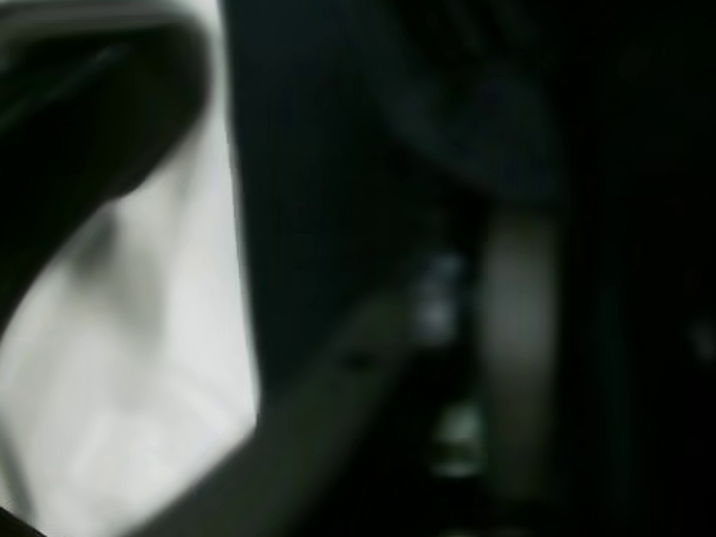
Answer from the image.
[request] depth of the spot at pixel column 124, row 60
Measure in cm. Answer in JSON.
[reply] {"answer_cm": 18.8}
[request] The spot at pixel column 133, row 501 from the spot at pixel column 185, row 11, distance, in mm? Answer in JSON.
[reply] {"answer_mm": 137}
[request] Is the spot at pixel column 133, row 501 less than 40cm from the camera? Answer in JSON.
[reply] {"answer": true}
